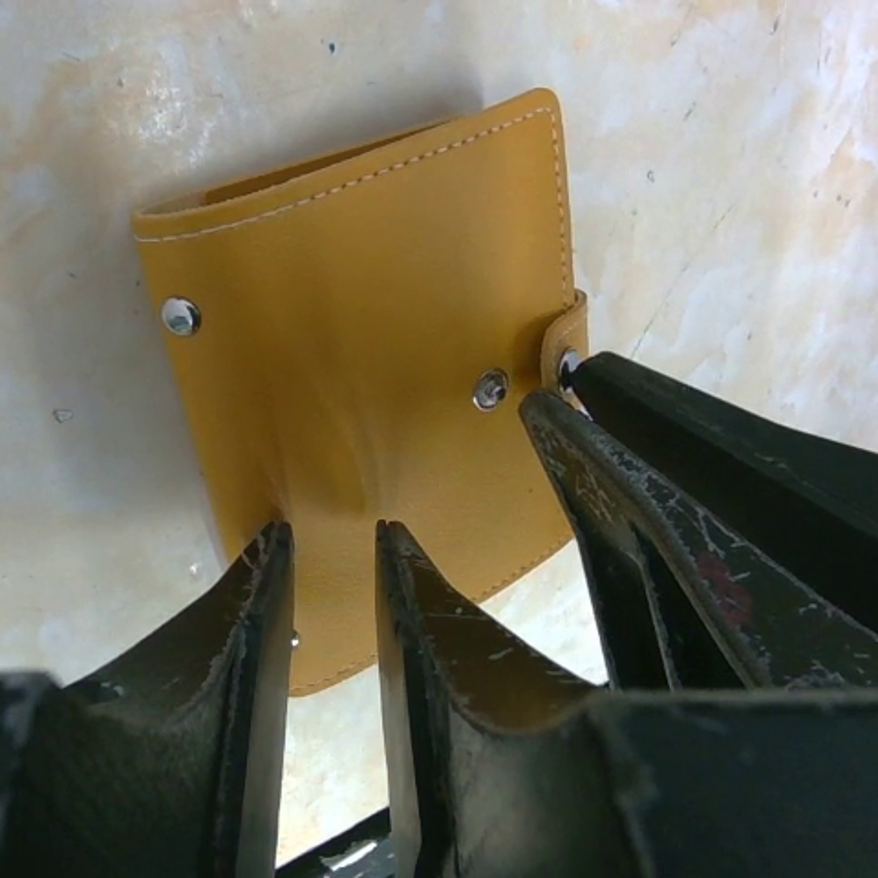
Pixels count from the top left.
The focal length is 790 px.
Input: How far should you strafe to line up with the card holder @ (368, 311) in cm? Tell me briefly.
Output: About 0.6 centimetres to the right.
Input: Depth reading at the card holder in cm? Tell me briefly.
Output: The depth is 13.7 centimetres.
